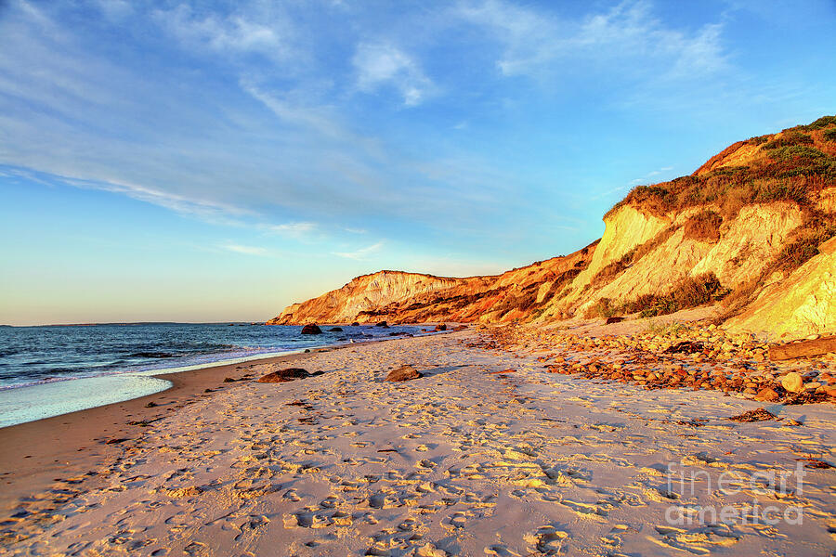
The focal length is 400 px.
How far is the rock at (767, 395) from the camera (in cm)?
509.4
